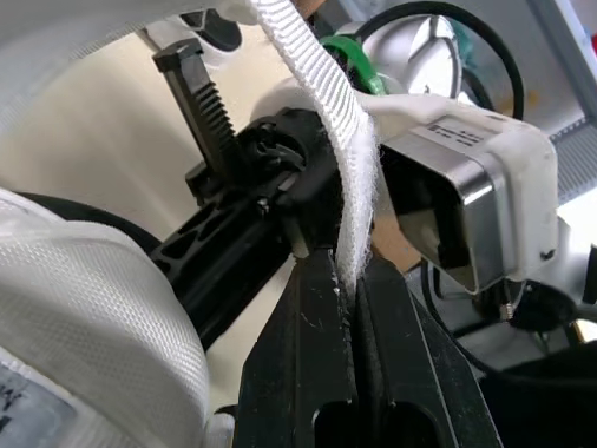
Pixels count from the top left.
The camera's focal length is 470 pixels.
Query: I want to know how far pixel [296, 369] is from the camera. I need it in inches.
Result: 2.4 inches
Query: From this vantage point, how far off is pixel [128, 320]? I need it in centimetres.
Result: 9.8 centimetres
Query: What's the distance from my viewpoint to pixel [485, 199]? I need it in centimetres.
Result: 11.1 centimetres
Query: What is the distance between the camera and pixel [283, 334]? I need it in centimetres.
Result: 6.8 centimetres
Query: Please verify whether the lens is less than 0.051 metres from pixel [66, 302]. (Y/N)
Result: N
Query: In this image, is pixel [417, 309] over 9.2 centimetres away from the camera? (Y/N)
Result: N
